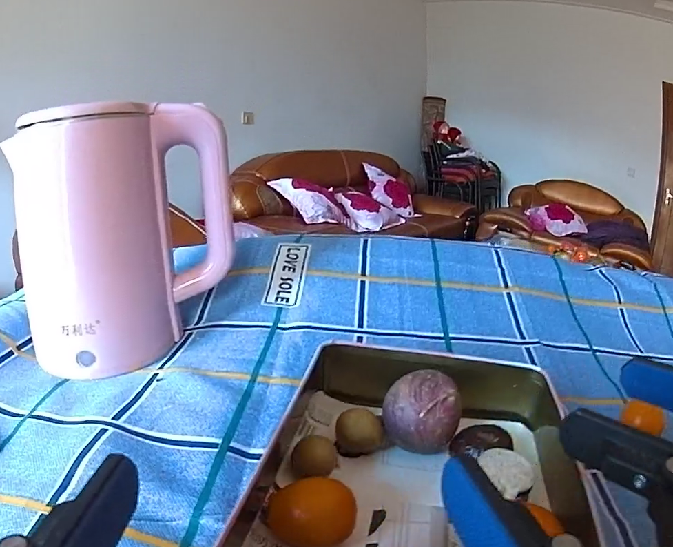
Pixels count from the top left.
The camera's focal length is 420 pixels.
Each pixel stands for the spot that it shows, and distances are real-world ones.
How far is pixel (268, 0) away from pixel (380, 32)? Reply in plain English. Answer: Roughly 1.41 m in a straight line.
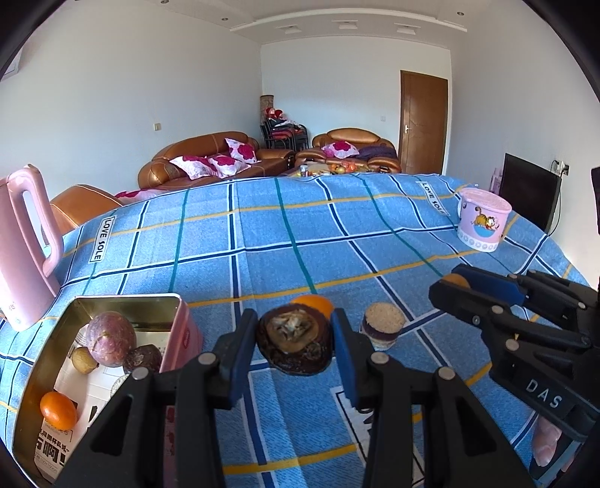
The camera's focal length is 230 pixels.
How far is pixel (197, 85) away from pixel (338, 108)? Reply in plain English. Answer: Roughly 2.42 m in a straight line.
